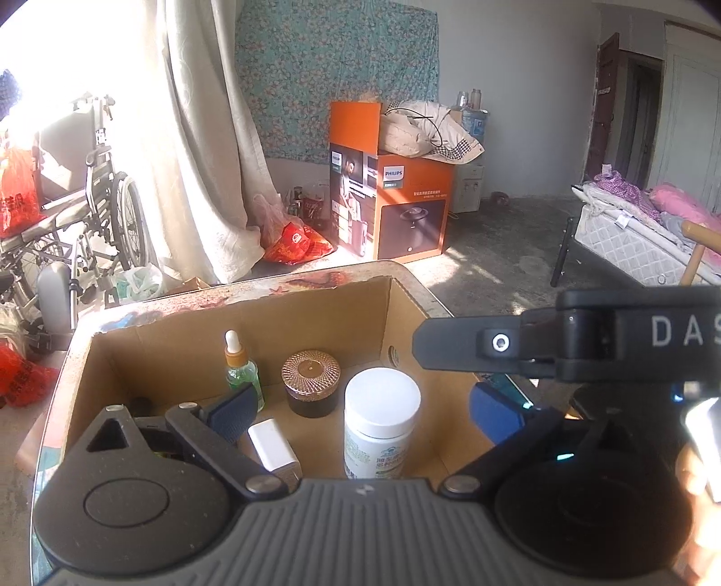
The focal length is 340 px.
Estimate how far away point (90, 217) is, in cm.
87.9
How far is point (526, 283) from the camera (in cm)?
151.7
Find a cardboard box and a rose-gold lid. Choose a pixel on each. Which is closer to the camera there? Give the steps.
Cardboard box: pixel (389, 202), depth ≈ 136.6 cm
Rose-gold lid: pixel (311, 373), depth ≈ 32.5 cm
Depths: 32.5 < 136.6
Closer to the camera: rose-gold lid
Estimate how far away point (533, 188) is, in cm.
269.6
